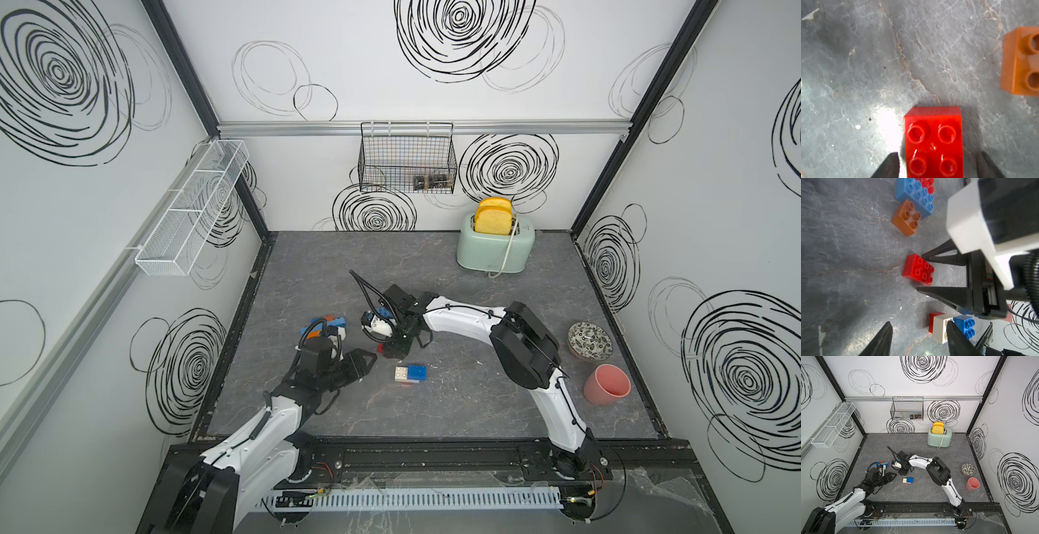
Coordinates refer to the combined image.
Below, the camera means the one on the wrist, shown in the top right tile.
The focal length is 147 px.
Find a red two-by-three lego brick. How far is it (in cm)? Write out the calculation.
Location: (933, 137)
Endpoints: (905, 158), (963, 155)
Size in the image = sqrt((963 - 905)^2 + (158 - 155)^2) = 58 px
Real size ≈ 3.1 cm
Distance = focal length * real size / size in the image = 147 * 3.1 / 58 = 7.9 cm
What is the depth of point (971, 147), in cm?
9.7
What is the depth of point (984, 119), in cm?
9.5
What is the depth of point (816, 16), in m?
0.10
